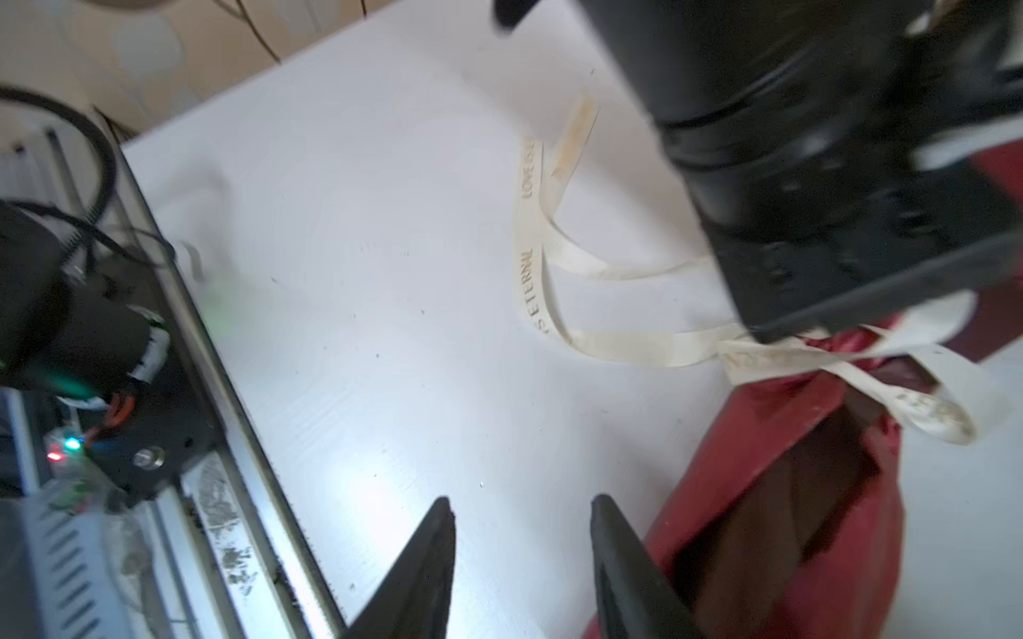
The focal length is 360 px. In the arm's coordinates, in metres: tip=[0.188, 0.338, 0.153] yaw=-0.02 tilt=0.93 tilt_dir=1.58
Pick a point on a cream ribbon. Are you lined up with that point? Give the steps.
Cream ribbon: pixel (939, 418)
Going straight down, the gripper lands at: (527, 507)
Gap right in the picture ≈ 0.236 m
Gap up in the picture ≈ 0.042 m
Picture right, in the arm's axes = (cos(yaw), sin(yaw)) = (cos(-0.02), sin(-0.02)) = (1.000, -0.020)
Picture up, in the arm's axes = (-sin(yaw), cos(yaw)) = (0.020, 1.000)
Move = gap right × picture right + gap up × picture up = 0.236 × (1.000, -0.020) + 0.042 × (0.020, 1.000) = (0.237, 0.037) m
Goal = tip + move = (0.188, 0.338) + (0.237, 0.037) = (0.425, 0.375) m
Distance to move = √(0.237² + 0.037²) = 0.240 m
Lined up (within 0.02 m)? 0.240 ≥ 0.02, so no
